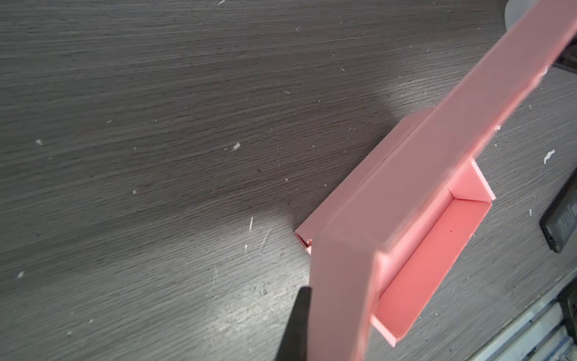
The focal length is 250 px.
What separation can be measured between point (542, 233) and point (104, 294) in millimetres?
473

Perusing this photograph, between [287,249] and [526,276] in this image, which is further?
[526,276]

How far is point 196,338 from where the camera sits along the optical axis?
190 millimetres

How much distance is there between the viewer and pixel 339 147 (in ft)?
0.730

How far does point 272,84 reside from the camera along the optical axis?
0.207 metres

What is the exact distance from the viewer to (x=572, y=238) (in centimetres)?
31.7

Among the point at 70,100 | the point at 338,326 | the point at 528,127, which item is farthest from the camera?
the point at 528,127

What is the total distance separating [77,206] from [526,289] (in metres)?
0.458

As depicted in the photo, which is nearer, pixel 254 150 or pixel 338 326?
pixel 338 326

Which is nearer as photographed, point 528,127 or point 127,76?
point 127,76

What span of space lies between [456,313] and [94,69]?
0.376 metres

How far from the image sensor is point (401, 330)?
195 millimetres

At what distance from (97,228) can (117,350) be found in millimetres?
73

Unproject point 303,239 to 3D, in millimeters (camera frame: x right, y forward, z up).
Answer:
(14, 207, -44)

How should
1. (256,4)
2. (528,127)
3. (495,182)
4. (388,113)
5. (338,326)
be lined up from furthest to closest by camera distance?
(528,127), (495,182), (388,113), (256,4), (338,326)

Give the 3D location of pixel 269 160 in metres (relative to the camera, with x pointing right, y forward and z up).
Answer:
(-0.014, 0.205, 0.016)

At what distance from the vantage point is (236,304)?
7.75 inches

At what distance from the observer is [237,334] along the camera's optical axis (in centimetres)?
19.7

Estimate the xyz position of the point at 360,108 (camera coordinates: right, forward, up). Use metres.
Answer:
(0.071, 0.230, 0.066)

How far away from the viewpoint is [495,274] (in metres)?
0.274

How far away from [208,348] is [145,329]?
0.043 metres

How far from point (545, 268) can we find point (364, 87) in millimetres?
336

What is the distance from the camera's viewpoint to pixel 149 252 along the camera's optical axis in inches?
7.20
